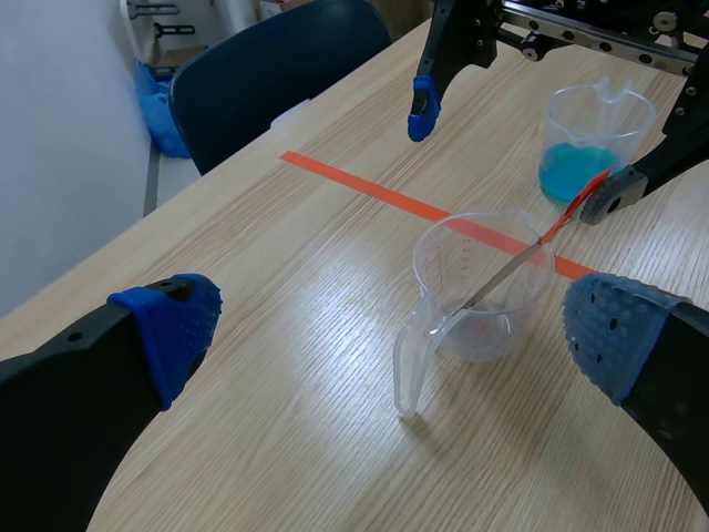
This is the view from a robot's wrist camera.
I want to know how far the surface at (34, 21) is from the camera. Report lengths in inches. Depth: 45.2 inches.
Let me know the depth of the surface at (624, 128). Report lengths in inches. About 16.6 inches.
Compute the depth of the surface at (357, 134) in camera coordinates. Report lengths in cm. The surface at (357, 134) sits about 57.2 centimetres away.
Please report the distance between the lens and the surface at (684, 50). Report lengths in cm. The surface at (684, 50) sits about 19.5 centimetres away.
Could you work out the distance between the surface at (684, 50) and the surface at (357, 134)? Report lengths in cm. Close to 41.4 centimetres.
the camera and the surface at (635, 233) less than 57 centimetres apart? Yes.
